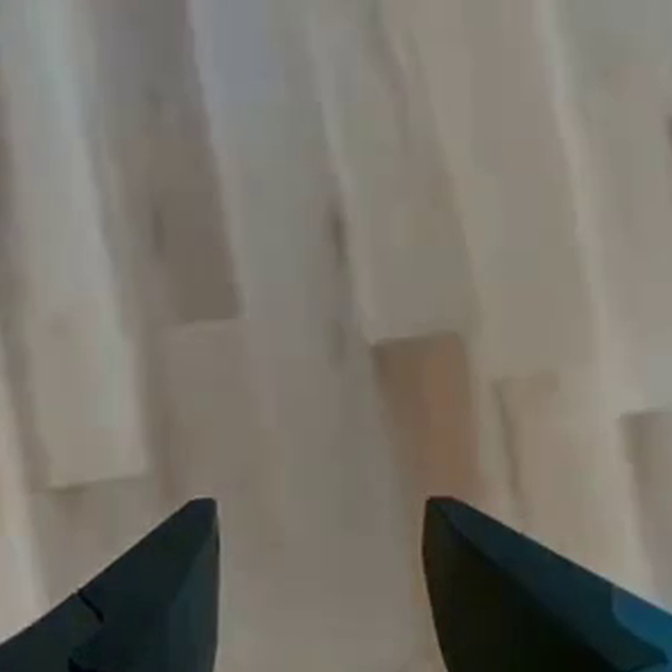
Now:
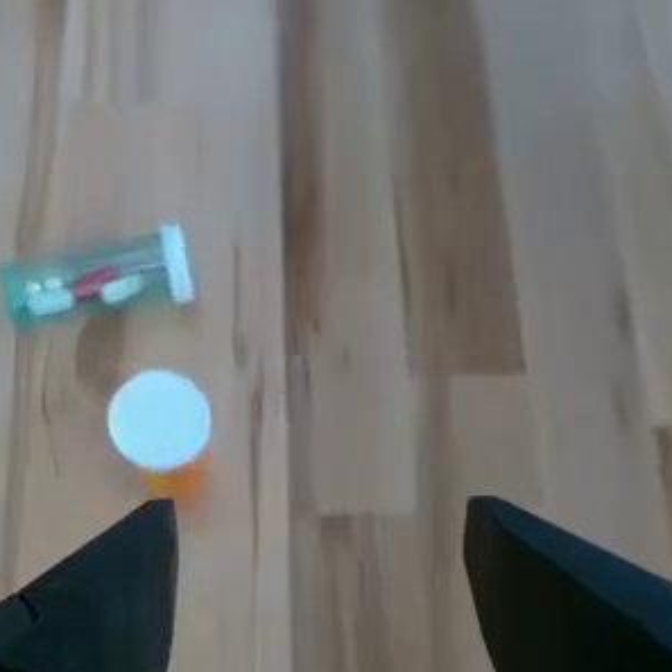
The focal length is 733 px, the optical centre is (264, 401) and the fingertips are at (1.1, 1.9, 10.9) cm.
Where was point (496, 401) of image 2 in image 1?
[214, 349]
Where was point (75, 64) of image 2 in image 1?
out of view
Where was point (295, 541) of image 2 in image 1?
[35, 518]
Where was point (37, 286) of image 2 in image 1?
out of view
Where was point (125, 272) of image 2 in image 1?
out of view
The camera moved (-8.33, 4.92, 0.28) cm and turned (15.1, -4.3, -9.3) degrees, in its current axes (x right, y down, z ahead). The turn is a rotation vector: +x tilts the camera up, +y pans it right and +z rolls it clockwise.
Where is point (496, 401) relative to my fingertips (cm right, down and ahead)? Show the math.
Match in image 1: (214, 349)
Lens distortion: small
With the camera's turn undone = (214, 349) rotated by (-15.1, 4.3, 9.3) degrees = (262, 540)
Parallax in x = 262 - 496 = -234 px
Pixels from centre = 262 - 264 = -2 px
Depth = (focal length * move right - pixels from centre * move ahead) / parallax = (733 * (-8.33) - (-2) * 0.28) / (-234) = (-6105.89 - (-0.56)) / (-234) = -6105.33 / (-234) = 26.1 cm
Right of the camera = (x - centre x) * depth / focal length = (496 - 264) * 26.1 / 733 = 8.3 cm
Down from the camera = (y - centre y) * depth / focal length = (401 - 401) * 26.1 / 733 = 0.0 cm
From the fingertips = (right, down, depth) - fingertips = (8.3, 0.0, 26.1) - (1.1, 1.9, 10.9) = (7.2, -1.9, 15.2) cm
Between the fingers? no
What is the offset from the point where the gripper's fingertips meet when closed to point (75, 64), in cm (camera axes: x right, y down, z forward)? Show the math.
Match in image 1: out of view, so can't triangulate
Depth ≈ 29.4 cm
Right of the camera = (x - centre x) * depth / focal length = (75 - 264) * 29.4 / 733 = -7.6 cm
Down from the camera = (y - centre y) * depth / focal length = (64 - 401) * 29.4 / 733 = -13.5 cm
From the fingertips = (right, down, depth) - fingertips = (-7.6, -13.5, 29.4) - (1.1, 1.9, 10.9) = (-8.7, -15.4, 18.5) cm
Between the fingers? no
